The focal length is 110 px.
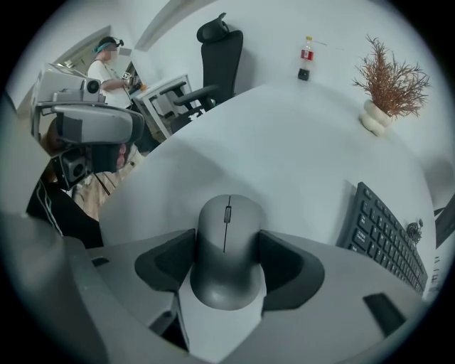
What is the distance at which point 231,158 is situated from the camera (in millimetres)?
158

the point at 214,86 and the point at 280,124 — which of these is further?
the point at 214,86

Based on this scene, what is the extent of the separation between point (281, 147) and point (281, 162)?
0.031 m

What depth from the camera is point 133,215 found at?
0.135 meters

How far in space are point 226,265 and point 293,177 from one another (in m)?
0.127

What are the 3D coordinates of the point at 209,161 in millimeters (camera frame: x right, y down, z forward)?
(-28, -29, 162)

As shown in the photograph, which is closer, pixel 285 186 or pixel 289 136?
pixel 285 186

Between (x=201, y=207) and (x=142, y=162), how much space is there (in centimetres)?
17.4

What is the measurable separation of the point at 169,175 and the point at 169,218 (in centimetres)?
7.0

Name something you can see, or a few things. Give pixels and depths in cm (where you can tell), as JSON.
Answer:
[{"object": "smooth grey plastic mouse", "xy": [226, 221], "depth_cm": 9.4}, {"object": "big white table", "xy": [285, 136], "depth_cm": 16.8}, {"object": "flat black keyboard", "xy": [387, 238]}, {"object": "little bottle", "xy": [305, 58]}]

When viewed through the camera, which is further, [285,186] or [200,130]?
[200,130]

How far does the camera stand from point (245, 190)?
13.1cm

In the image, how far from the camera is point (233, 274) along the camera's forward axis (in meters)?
0.073

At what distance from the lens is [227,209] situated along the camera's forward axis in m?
0.099

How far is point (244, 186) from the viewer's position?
5.25 inches

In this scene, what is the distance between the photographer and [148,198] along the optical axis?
0.146 metres

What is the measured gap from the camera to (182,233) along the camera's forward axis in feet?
0.255

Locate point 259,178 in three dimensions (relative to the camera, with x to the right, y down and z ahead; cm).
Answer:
(4.1, -0.2, 13.6)
